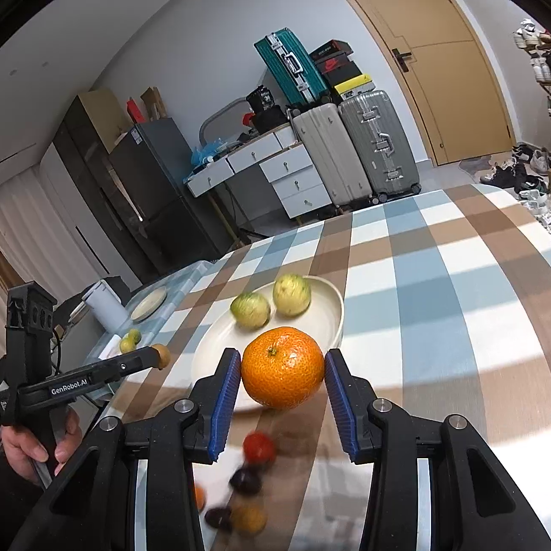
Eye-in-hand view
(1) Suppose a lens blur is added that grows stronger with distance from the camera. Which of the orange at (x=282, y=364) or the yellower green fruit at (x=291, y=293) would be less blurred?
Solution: the orange
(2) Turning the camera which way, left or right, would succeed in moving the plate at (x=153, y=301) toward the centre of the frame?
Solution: left
